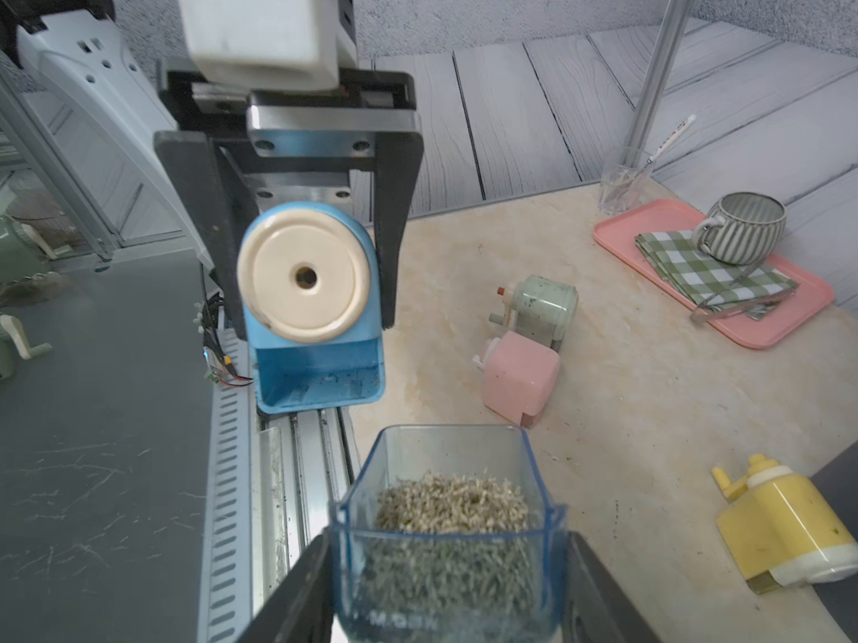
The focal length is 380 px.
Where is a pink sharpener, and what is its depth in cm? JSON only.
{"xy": [520, 366], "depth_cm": 36.6}
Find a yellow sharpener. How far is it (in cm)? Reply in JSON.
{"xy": [787, 538], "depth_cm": 27.5}
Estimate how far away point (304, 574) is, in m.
0.078
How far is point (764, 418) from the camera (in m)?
0.416
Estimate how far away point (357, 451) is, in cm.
38.6
